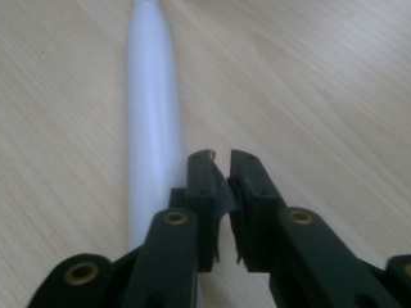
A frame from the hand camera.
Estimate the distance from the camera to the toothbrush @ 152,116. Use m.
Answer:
~0.127 metres.
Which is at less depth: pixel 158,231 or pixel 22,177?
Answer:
Pixel 158,231.
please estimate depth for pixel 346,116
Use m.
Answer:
~0.155 metres.
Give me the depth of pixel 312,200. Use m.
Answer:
~0.134 metres.
